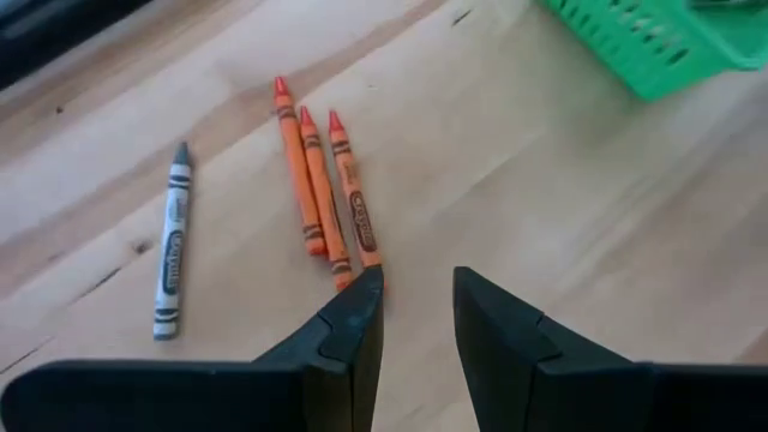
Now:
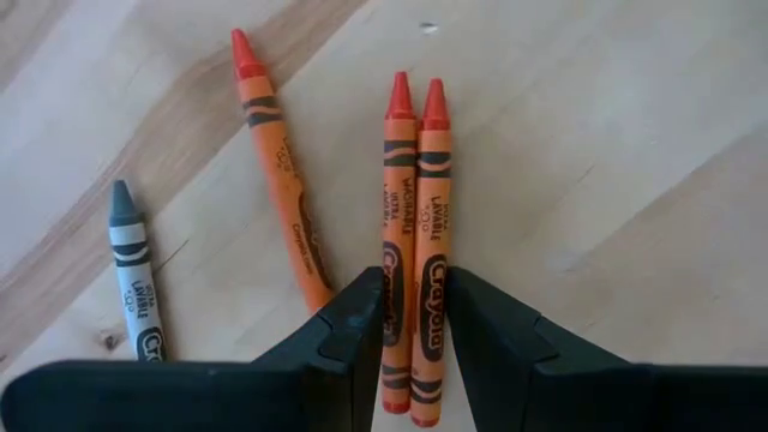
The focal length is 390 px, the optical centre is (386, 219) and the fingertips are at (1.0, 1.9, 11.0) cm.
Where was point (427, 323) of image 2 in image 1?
[359, 230]
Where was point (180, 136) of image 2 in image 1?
[228, 123]
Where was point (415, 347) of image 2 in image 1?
[354, 244]
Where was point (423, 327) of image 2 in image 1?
[358, 233]
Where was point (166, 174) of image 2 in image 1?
[212, 144]
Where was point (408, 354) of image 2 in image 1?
[348, 248]
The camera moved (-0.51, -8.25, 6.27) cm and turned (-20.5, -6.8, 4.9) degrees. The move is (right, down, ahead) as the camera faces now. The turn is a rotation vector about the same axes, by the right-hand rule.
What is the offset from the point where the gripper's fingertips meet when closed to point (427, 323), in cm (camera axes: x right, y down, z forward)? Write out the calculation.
In image 1: (359, 230)
Lens distortion: small
Without the rotation = (359, 230) rotated by (20.5, 6.8, -4.9) degrees = (400, 86)
Parallax in y = 86 − 323 = -237 px
Pixels from centre = 86 − 219 = -133 px
Depth = (focal length × move down − pixels from centre × move ahead) / parallax = (390 × (-8.25) − (-133) × 6.27) / (-237) = (-3217.5 − (-833.91)) / (-237) = -2383.59 / (-237) = 10.1 cm
Right of the camera = (x − centre x) × depth / focal length = (427 − 386) × 10.1 / 390 = 1.1 cm
Down from the camera = (y − centre y) × depth / focal length = (323 − 219) × 10.1 / 390 = 2.7 cm
Offset = (right, down, depth) − fingertips = (1.1, 2.7, 10.1) − (1.0, 1.9, 11.0) = (0.1, 0.8, -0.9) cm
Between the fingers? yes
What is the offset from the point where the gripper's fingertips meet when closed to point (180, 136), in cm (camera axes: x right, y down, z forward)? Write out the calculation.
In image 1: (228, 123)
Lens distortion: small
Without the rotation = (228, 123) rotated by (20.5, 6.8, -4.9) degrees = (244, -23)
Parallax in y = -23 − 136 = -159 px
Pixels from centre = -23 − 219 = -242 px
Depth = (focal length × move down − pixels from centre × move ahead) / parallax = (390 × (-8.25) − (-242) × 6.27) / (-159) = (-3217.5 − (-1517.34)) / (-159) = -1700.16 / (-159) = 10.7 cm
Right of the camera = (x − centre x) × depth / focal length = (180 − 386) × 10.7 / 390 = -5.7 cm
Down from the camera = (y − centre y) × depth / focal length = (136 − 219) × 10.7 / 390 = -2.3 cm
Offset = (right, down, depth) − fingertips = (-5.7, -2.3, 10.7) − (1.0, 1.9, 11.0) = (-6.7, -4.2, -0.3) cm
Between the fingers? no
